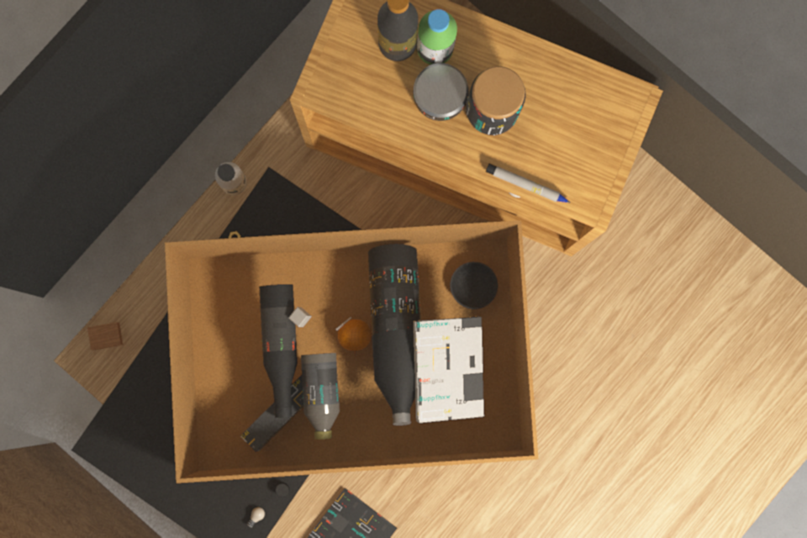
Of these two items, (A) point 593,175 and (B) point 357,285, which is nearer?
(A) point 593,175

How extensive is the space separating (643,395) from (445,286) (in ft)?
1.36

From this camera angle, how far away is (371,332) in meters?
2.33

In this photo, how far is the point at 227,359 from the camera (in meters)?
2.43

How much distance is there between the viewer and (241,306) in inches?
95.87

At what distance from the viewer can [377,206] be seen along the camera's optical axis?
8.063 ft

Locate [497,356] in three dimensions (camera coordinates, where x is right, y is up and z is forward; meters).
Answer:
(0.172, -0.159, 2.431)

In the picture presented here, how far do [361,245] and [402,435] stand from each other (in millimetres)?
354

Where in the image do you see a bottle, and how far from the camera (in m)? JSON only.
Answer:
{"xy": [436, 37], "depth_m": 1.947}

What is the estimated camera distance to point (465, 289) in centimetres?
243.8

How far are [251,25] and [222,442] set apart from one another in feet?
3.28

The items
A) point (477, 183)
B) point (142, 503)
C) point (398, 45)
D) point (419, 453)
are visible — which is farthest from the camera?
point (142, 503)

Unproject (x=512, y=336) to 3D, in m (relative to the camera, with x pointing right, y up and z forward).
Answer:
(0.200, -0.124, 2.434)

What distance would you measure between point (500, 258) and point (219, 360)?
54.8 centimetres

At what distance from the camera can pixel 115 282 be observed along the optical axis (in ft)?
10.26

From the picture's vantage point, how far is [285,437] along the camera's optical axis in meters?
2.41

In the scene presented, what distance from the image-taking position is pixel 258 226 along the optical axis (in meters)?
2.45

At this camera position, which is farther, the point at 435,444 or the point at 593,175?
the point at 435,444
